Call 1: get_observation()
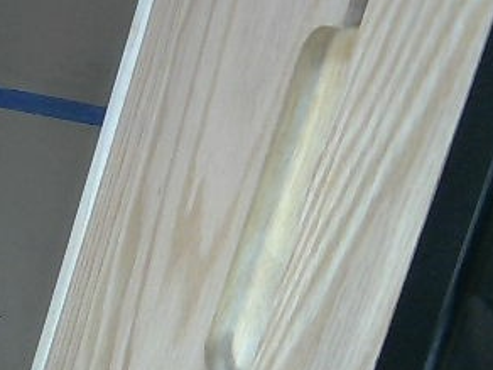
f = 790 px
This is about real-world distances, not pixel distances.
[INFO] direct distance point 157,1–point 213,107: 8 cm
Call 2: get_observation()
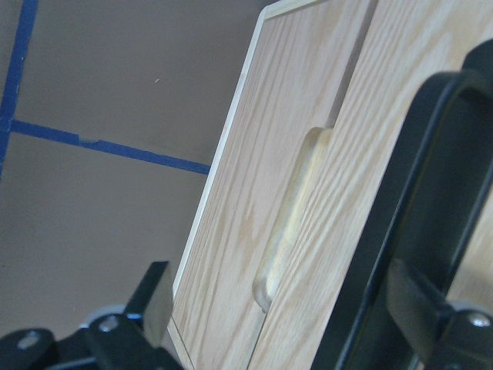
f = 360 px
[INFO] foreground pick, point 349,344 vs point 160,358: point 160,358
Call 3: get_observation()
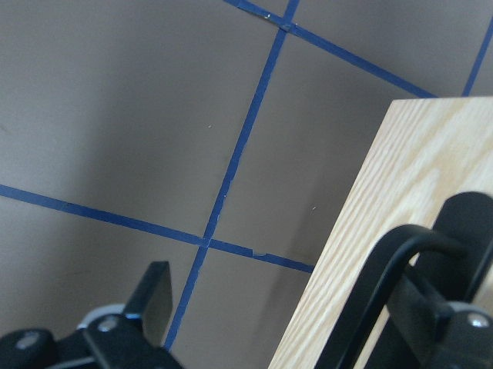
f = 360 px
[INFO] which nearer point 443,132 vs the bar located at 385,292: the bar located at 385,292
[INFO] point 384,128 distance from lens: 27 cm
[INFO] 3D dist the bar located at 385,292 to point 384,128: 16 cm
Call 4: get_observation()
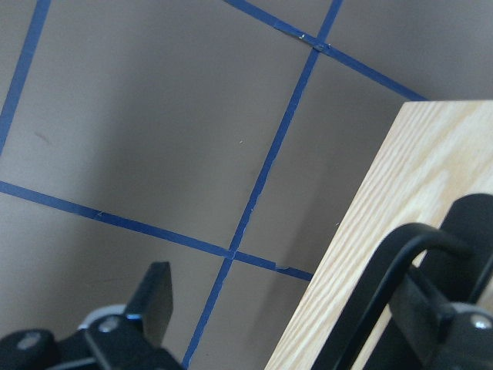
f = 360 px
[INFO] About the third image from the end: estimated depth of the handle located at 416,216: 13 cm
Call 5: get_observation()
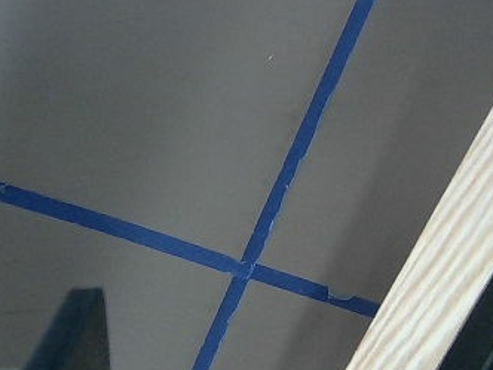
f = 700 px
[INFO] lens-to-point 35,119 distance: 35 cm
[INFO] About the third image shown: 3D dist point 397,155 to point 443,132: 3 cm
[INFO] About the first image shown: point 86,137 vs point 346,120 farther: point 86,137
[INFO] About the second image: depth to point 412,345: 12 cm
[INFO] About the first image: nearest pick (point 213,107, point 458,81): point 458,81
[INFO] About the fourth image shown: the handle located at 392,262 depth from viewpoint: 14 cm
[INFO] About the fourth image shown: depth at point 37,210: 34 cm
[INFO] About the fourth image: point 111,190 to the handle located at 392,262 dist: 29 cm
